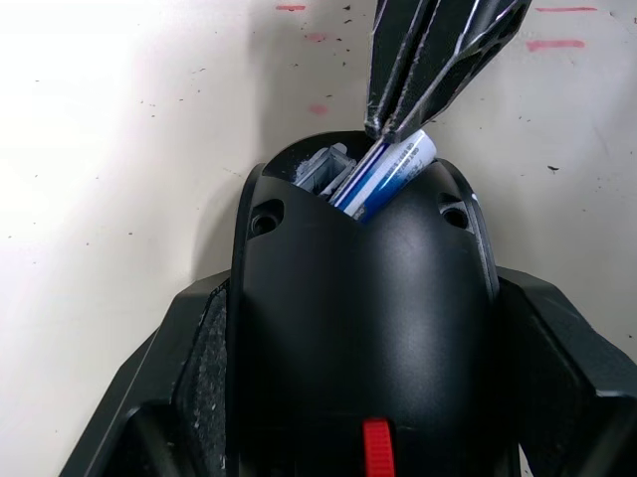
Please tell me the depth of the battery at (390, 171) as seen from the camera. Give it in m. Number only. 0.08
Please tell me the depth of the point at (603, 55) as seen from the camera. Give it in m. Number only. 0.14
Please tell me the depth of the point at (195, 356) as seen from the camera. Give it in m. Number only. 0.06
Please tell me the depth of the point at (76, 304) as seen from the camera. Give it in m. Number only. 0.10
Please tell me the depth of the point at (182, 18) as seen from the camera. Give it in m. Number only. 0.15
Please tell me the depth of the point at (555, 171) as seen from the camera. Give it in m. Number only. 0.12
